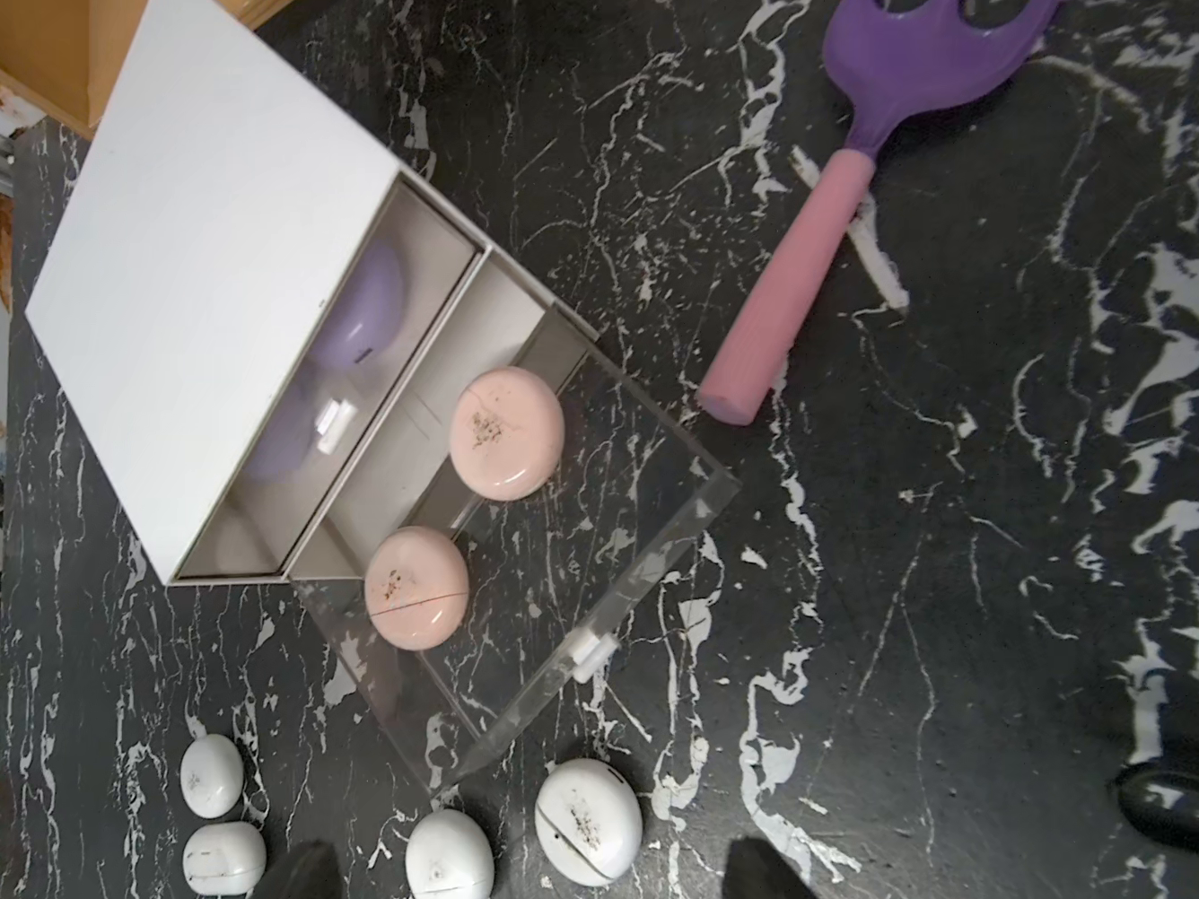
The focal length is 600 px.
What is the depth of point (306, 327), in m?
0.18
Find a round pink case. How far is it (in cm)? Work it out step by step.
Pixel: (507, 423)
Edges: (450, 434), (564, 434)
Size in the image = 564 − 450 = 114 px
Physical size ≈ 4.7 cm
Distance = focal length × physical size ÷ size in the image = 600 × 4.7 ÷ 114 = 24.7 cm
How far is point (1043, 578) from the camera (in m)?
0.21
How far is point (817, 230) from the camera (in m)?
0.23
